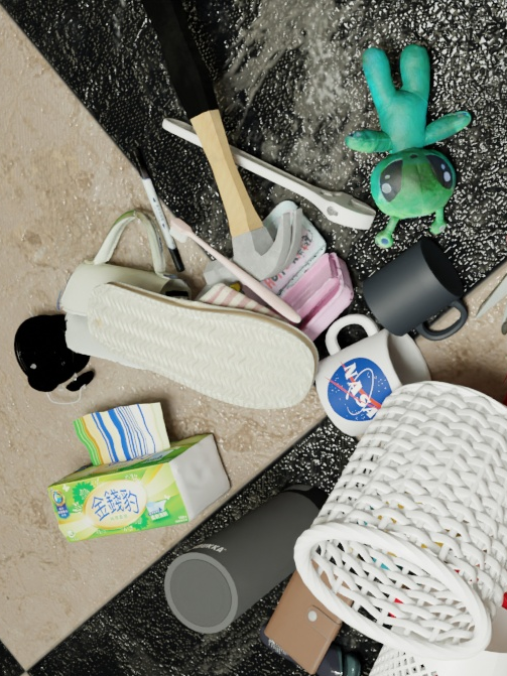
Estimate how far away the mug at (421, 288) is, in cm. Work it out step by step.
Edges: (390, 261), (446, 338)
Actual span ≈ 9.9 cm
Apparent span = √((446 - 390)² + (338 - 261)²) = 95 px
Focal length ≈ 920 px
Depth = focal length × actual span / apparent span = 920 × 9.9 / 95 = 95.9 cm
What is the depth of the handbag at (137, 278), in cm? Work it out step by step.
Edges: (153, 222), (70, 349)
Actual span ≈ 17.5 cm
Apparent span = √((153 - 70)² + (349 - 222)²) = 152 px
Depth = focal length × actual span / apparent span = 920 × 17.5 / 152 = 105.9 cm
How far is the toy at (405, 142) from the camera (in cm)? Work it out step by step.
Edges: (421, 45), (383, 248)
Actual span ≈ 20.6 cm
Apparent span = √((421 - 383)² + (248 - 45)²) = 207 px
Depth = focal length × actual span / apparent span = 920 × 20.6 / 207 = 91.6 cm
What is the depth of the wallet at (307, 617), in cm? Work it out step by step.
Edges: (309, 589), (275, 651)
Actual span ≈ 8.3 cm
Apparent span = √((309 - 275)² + (651 - 589)²) = 71 px
Depth = focal length × actual span / apparent span = 920 × 8.3 / 71 = 107.5 cm
